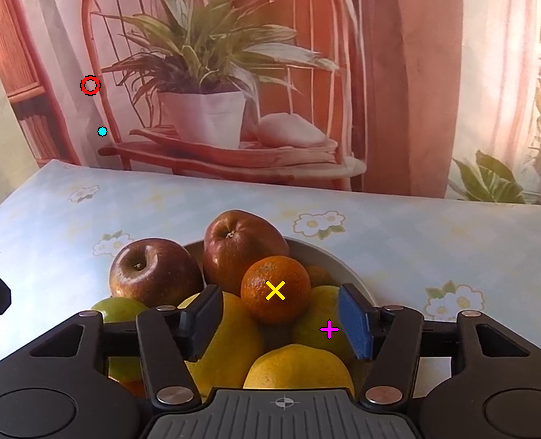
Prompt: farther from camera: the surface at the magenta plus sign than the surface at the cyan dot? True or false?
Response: false

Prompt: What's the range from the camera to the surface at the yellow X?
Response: about 17.8cm

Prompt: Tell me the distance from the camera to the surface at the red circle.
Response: about 50.5cm

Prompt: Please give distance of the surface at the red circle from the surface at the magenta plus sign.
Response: about 54.1cm

